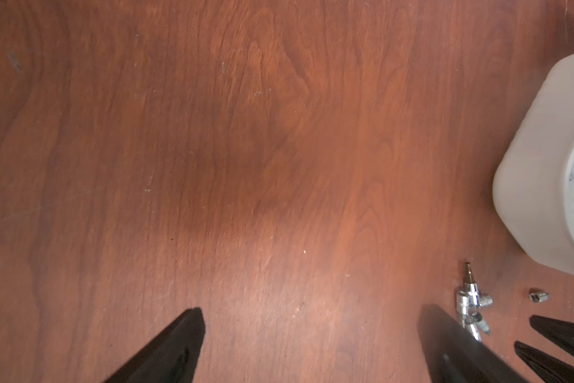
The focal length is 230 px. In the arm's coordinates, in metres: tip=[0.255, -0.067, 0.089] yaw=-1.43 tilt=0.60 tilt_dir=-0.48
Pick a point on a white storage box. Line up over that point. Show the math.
White storage box: pixel (562, 230)
Going straight down, the gripper lands at: (275, 257)
Offset right in the picture ~ 0.234 m
Offset up in the picture ~ 0.010 m
Picture right, in the arm's axes = (cos(yaw), sin(yaw)) = (cos(-1.43), sin(-1.43)) = (0.140, -0.990)
Picture up, in the arm's axes = (-sin(yaw), cos(yaw)) = (0.990, 0.140)
Move = offset right * picture right + offset up * picture up = 0.234 * (0.140, -0.990) + 0.010 * (0.990, 0.140) = (0.043, -0.230) m
New position = tip + move = (0.255, -0.067) + (0.043, -0.230) = (0.298, -0.297) m
Distance to move = sqrt(0.043**2 + (-0.230)**2) = 0.234 m
Lined up before the move (within 0.02 m)? 0.234 >= 0.02, so no
